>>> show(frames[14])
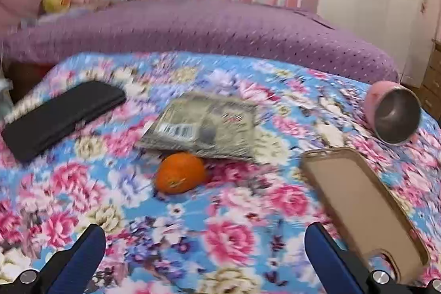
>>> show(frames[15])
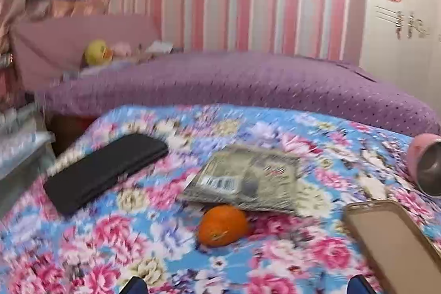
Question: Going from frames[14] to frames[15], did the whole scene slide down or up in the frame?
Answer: down

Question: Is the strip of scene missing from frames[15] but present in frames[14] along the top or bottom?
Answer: bottom

